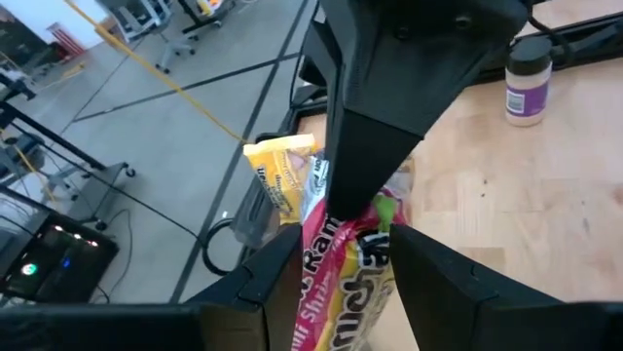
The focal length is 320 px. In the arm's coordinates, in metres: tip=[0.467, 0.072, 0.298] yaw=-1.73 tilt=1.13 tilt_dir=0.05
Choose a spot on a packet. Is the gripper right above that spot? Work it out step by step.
Packet: pixel (340, 292)
Going straight down, the gripper lands at: (343, 233)
Error right in the picture ≈ -0.007 m
Error up in the picture ≈ -0.014 m
Picture right, in the arm's axes = (cos(yaw), sin(yaw)) = (cos(-1.73), sin(-1.73)) = (-0.159, -0.987)
Picture up, in the arm's axes = (-sin(yaw), cos(yaw)) = (0.987, -0.159)
Move = error right × picture right + error up × picture up = -0.007 × (-0.159, -0.987) + (-0.014) × (0.987, -0.159) = (-0.013, 0.009) m
New position = tip + move = (0.467, 0.072) + (-0.013, 0.009) = (0.454, 0.081) m
Length of the move = √((-0.013)² + 0.009²) = 0.016 m
Lined up (within 0.02 m)? 0.016 < 0.02, so yes
